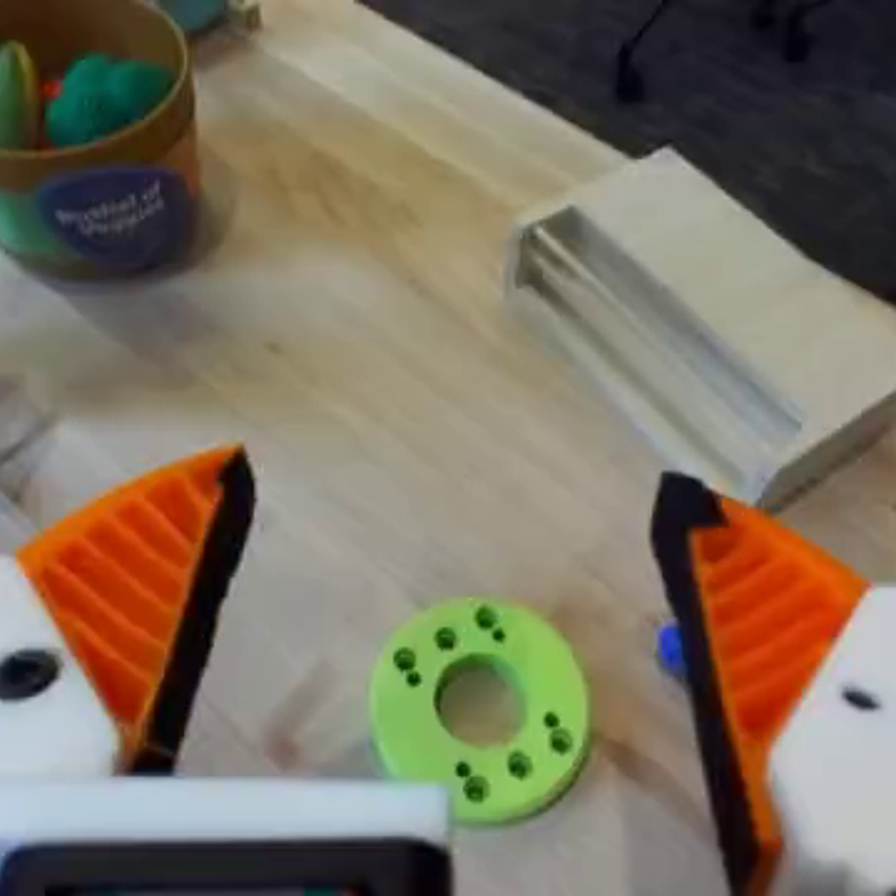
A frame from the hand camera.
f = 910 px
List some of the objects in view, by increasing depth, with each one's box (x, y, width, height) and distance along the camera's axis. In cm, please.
green plastic ring: [368, 597, 222, 227]; 35.3 cm
dark green object: [47, 55, 127, 92]; 44.0 cm

